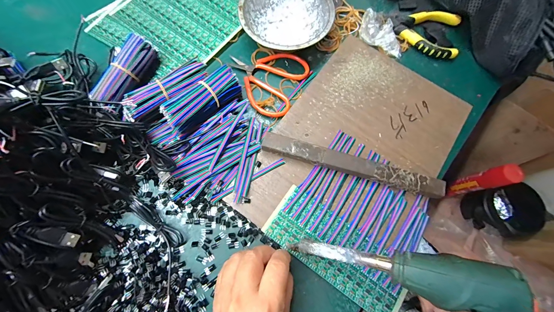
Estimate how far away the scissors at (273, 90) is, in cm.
33.4
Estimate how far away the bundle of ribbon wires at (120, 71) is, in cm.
30.6
